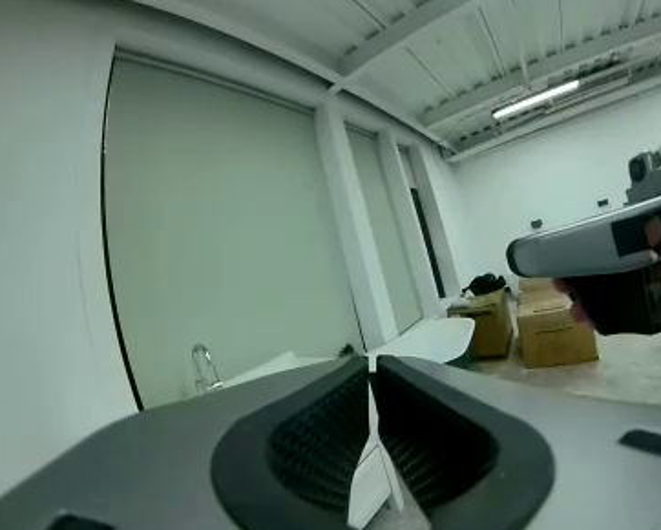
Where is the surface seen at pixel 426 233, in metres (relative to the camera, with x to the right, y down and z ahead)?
(1.354, -0.441, 3.724)

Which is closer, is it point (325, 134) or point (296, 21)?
point (296, 21)

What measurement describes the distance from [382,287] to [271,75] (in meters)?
1.854

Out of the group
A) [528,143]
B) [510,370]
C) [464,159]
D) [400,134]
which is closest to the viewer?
[510,370]

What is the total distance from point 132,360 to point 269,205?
1157 mm

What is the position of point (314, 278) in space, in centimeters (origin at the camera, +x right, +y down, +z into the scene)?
(-11.0, 9.7, 195.8)

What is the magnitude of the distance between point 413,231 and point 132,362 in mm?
2764

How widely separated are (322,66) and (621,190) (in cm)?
517.3

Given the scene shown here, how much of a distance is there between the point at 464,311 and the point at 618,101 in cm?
490.4

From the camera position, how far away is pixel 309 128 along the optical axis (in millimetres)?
2218

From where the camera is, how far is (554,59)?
7.002 feet

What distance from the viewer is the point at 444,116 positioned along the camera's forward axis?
10.649 feet

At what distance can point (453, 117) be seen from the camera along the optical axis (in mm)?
3233

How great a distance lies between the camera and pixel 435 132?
147.97 inches

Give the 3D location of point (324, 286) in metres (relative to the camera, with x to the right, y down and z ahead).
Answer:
(-0.047, 0.152, 2.012)

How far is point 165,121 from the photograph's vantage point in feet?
4.282

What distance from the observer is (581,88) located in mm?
2688

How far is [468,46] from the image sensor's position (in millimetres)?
2015

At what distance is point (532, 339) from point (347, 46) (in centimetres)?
290.2

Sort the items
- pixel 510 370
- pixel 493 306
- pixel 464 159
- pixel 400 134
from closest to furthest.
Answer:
pixel 510 370, pixel 493 306, pixel 400 134, pixel 464 159

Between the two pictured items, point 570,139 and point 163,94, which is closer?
point 163,94

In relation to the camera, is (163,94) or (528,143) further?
(528,143)

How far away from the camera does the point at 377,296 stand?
2.190 m
